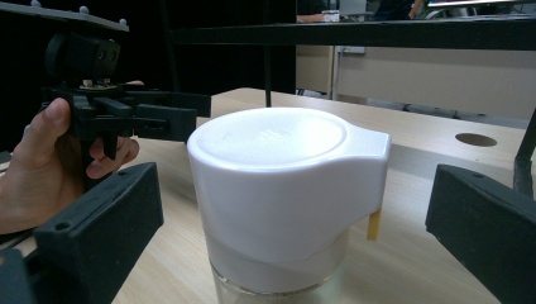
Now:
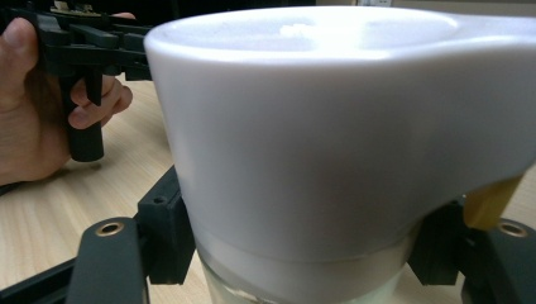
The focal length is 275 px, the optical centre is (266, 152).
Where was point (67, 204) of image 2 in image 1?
hidden
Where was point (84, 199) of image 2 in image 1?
hidden
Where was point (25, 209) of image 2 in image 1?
hidden
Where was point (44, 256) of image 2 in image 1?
hidden
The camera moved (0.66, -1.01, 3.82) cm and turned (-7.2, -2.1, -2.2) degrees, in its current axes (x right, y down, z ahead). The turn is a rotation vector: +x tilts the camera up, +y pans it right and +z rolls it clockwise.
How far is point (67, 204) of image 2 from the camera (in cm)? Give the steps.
Same point in image 1: hidden, so can't triangulate
Depth by eye ≈ 24.5 cm
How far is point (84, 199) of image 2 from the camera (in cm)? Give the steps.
Same point in image 1: hidden, so can't triangulate
Depth by eye ≈ 25.0 cm
